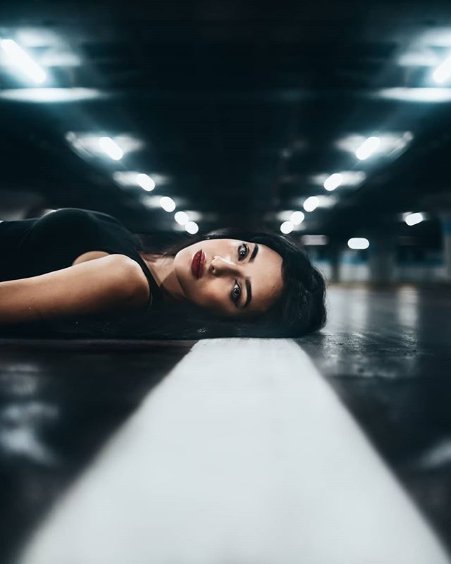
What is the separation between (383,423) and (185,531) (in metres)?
0.58

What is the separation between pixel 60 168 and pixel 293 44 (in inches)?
298

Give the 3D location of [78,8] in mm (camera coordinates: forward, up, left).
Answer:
(5535, 3161, 1701)

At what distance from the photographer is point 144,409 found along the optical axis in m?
1.07

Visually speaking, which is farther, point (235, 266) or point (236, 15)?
point (236, 15)

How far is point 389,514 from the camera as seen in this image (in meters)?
0.61

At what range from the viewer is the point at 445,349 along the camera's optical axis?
6.97 ft

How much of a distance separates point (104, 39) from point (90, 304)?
554cm

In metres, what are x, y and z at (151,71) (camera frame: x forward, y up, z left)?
(6.98, 3.07, 1.09)

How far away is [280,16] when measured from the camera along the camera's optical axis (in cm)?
559

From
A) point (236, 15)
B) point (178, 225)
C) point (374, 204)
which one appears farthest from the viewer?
point (178, 225)

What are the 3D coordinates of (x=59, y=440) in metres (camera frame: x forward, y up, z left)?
(0.85, -0.28, 0.30)

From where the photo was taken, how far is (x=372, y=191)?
1488 centimetres

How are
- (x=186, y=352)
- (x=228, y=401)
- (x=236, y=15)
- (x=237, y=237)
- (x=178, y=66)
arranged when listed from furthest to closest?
(x=178, y=66)
(x=236, y=15)
(x=237, y=237)
(x=186, y=352)
(x=228, y=401)

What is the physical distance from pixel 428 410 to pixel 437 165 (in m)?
11.8

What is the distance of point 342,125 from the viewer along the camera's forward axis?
9.12 m

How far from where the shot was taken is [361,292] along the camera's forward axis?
1049cm

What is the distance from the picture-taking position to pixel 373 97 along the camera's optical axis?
7.54m

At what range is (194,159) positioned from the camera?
11359mm

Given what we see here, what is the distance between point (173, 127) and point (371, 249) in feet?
65.1

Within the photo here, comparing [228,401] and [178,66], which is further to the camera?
[178,66]

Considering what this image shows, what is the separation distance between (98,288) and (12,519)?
4.25 feet

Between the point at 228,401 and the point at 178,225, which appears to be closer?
the point at 228,401
